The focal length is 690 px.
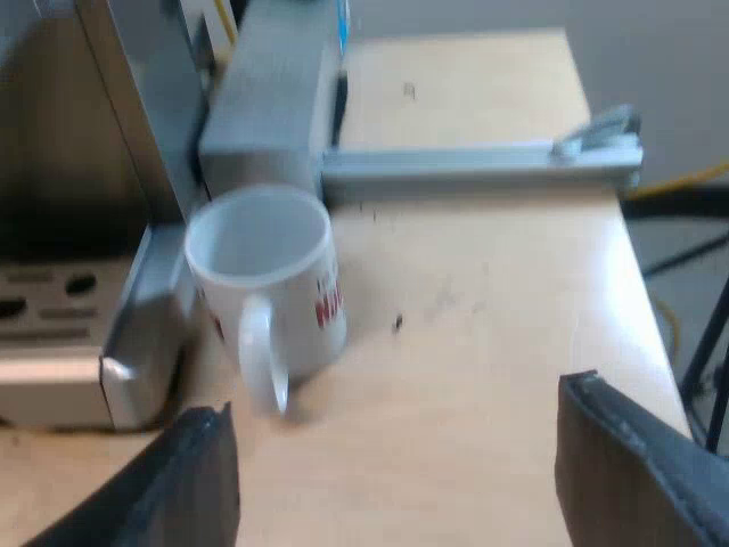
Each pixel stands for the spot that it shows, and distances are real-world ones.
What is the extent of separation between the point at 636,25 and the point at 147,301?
1199mm

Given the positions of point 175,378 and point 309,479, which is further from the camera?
point 175,378

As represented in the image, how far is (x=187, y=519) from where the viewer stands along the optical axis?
0.093 m

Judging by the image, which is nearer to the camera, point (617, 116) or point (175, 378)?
point (175, 378)

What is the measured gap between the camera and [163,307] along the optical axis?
0.410m

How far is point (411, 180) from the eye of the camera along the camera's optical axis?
0.535 meters

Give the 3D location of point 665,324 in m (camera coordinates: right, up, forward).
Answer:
(0.611, -0.081, 1.472)

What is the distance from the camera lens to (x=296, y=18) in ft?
2.032

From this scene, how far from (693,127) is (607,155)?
3.528 feet

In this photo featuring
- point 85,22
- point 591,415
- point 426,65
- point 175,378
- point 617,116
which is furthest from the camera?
point 426,65

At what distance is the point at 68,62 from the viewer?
1.268ft

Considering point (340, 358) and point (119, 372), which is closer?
point (119, 372)

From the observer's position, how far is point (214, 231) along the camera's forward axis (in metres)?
0.410

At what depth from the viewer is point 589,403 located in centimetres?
10.3

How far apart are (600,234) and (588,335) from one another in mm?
100

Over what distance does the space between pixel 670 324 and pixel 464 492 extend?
4.083ft

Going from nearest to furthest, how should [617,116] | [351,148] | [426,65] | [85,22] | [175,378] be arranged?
1. [85,22]
2. [175,378]
3. [617,116]
4. [351,148]
5. [426,65]

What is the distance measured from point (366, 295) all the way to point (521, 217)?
0.455 ft

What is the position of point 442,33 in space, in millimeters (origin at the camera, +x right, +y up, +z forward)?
(129, 481, 1333)

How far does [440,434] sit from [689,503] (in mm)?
324

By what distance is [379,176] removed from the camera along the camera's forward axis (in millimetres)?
532

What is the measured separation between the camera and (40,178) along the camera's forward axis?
1.436ft

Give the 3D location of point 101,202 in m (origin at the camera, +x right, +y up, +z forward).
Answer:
(-0.176, 0.054, 0.451)
